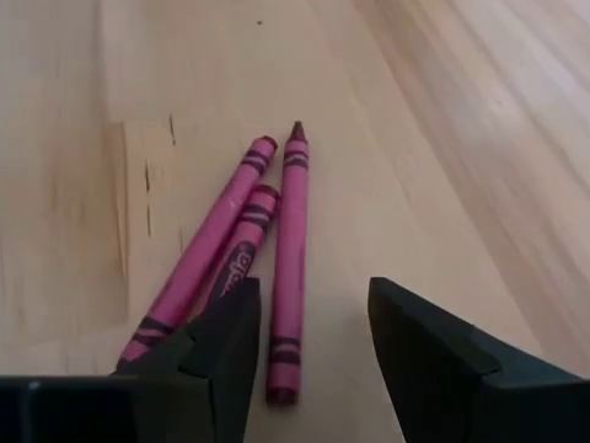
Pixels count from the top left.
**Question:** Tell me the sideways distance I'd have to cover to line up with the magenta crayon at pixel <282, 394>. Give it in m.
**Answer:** left: 0.011

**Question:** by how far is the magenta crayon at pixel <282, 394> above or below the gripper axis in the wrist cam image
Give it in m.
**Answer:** down: 0.018

